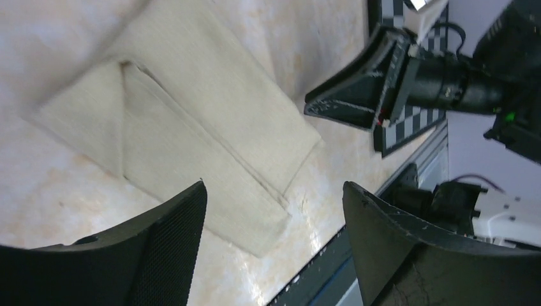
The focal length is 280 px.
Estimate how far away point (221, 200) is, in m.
0.295
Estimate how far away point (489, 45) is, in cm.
24.6
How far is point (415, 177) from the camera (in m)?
0.613
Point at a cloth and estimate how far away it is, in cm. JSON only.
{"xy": [203, 121], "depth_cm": 27.2}
